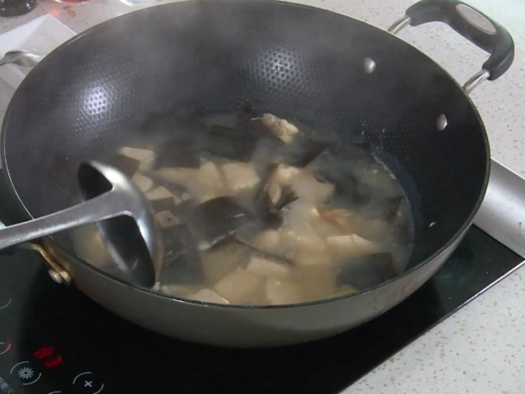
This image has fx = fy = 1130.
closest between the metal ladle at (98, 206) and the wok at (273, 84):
metal ladle
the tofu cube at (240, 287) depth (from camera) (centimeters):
67.5
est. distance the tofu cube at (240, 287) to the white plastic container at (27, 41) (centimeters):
25.8
